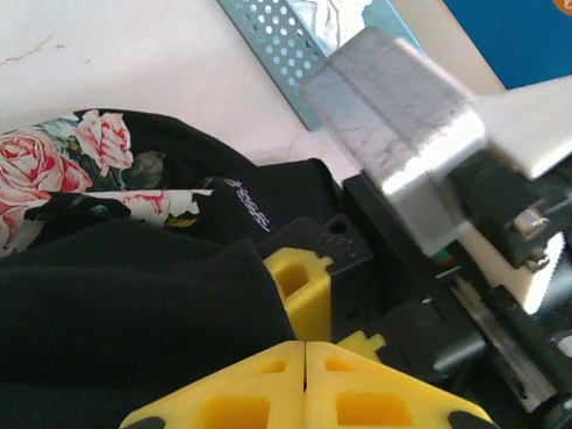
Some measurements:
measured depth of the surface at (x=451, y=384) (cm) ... 13
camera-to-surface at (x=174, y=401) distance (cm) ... 7
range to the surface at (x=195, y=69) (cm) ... 47
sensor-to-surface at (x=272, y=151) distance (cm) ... 48
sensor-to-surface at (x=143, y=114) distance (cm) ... 37
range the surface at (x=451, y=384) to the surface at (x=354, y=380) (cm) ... 7
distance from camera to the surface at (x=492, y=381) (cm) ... 13
